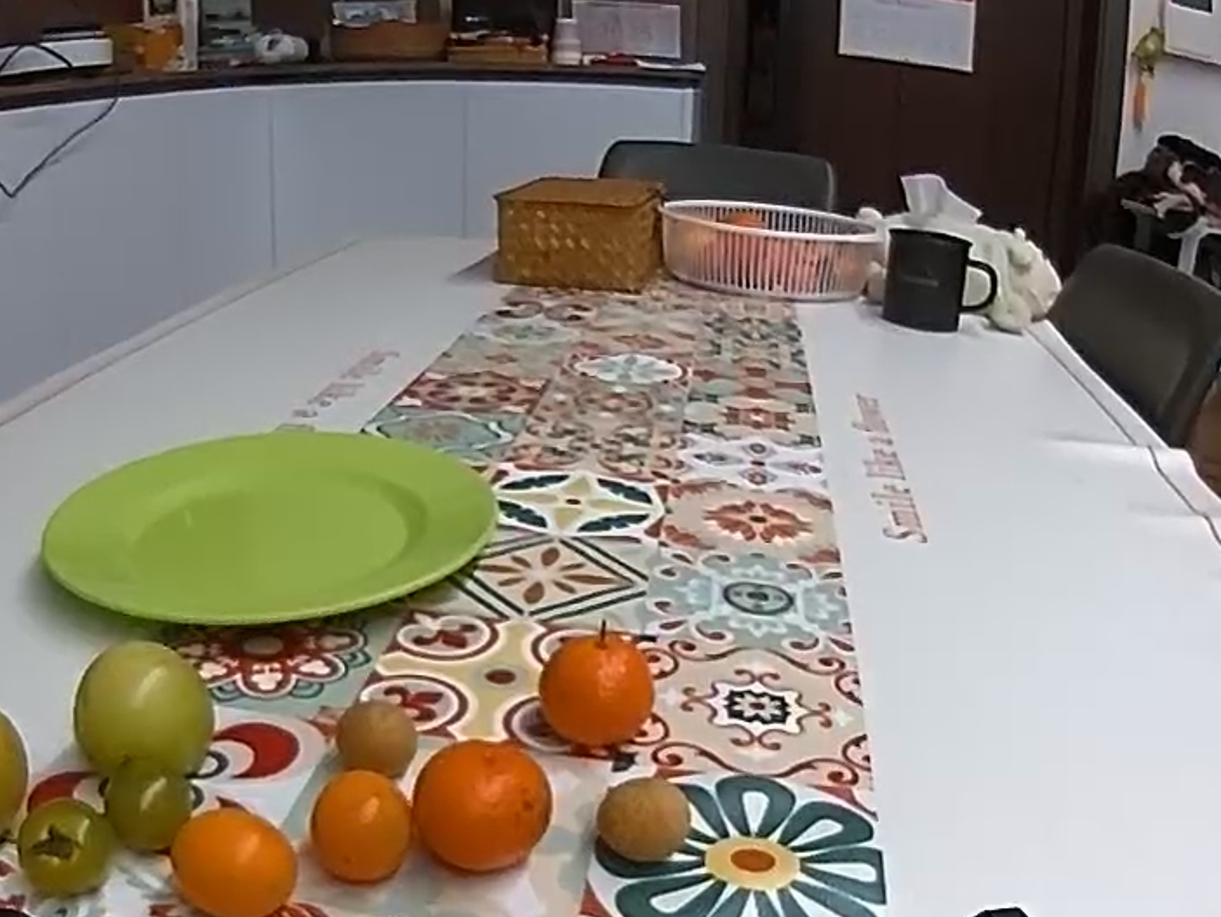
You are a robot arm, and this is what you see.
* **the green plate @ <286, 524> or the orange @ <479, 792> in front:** orange
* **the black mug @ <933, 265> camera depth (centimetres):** 97.5
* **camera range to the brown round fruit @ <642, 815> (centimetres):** 31.2
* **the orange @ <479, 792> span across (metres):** 0.040
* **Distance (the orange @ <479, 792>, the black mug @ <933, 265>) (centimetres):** 89.0
